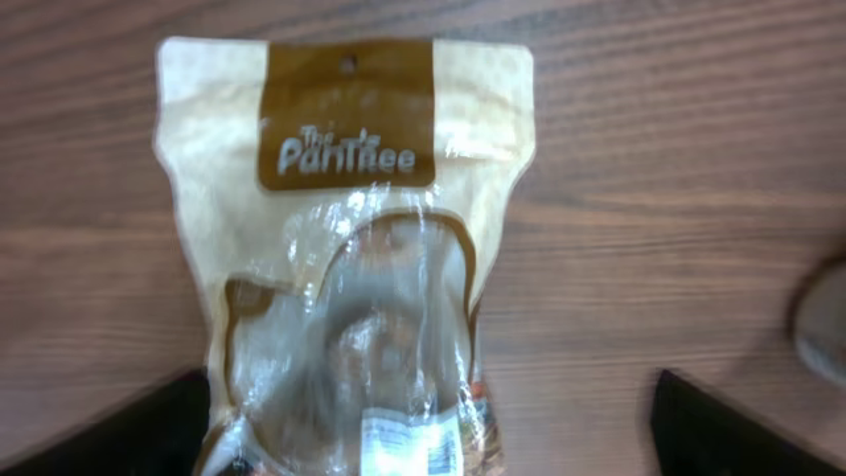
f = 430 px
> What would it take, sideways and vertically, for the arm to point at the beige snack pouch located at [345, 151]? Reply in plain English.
3.0 cm left and 2.9 cm up should do it.
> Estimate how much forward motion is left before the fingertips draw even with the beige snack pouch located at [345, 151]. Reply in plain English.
Estimated 9.7 cm.
